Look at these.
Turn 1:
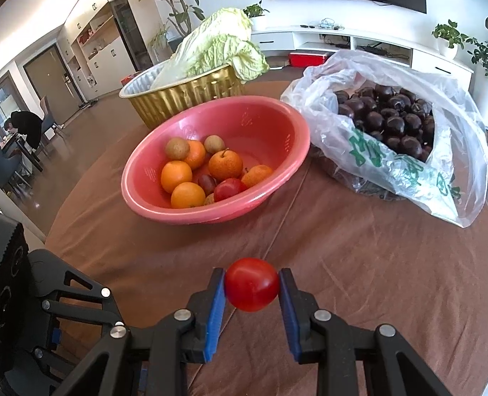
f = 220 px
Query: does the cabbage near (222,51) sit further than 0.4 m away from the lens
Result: no
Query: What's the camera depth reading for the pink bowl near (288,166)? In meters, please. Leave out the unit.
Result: 0.159
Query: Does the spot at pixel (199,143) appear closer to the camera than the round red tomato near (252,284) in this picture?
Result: no
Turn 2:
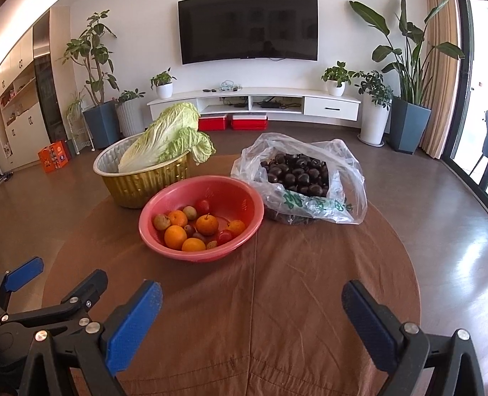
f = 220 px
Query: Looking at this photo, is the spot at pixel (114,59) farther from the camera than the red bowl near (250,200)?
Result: yes
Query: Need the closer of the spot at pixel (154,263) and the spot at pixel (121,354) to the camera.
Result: spot at pixel (121,354)
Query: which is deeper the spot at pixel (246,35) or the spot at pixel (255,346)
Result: spot at pixel (246,35)
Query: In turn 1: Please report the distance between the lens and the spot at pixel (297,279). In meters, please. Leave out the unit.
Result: 0.157
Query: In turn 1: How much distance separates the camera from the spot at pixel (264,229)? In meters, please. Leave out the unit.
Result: 0.194
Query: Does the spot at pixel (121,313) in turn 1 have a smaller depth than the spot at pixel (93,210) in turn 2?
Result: yes
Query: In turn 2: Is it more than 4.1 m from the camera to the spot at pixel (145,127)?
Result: no
